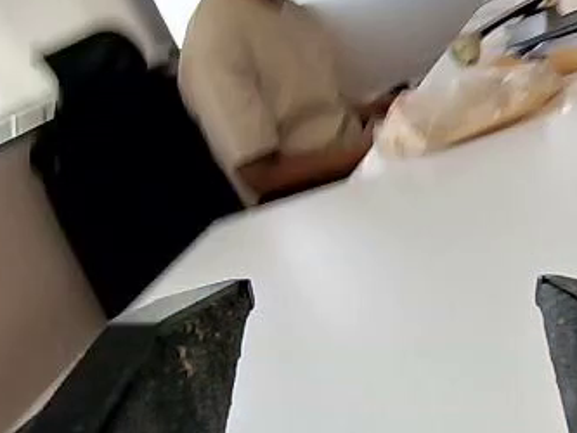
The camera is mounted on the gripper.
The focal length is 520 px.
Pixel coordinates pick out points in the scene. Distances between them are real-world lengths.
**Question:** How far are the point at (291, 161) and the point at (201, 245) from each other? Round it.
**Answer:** 44 cm

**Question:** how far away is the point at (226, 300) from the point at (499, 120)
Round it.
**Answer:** 48 cm

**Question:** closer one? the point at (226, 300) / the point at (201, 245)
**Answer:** The point at (226, 300)

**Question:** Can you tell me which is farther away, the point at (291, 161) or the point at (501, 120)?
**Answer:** The point at (291, 161)

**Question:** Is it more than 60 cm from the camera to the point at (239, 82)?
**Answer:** Yes

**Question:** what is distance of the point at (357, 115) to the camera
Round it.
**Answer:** 123 cm

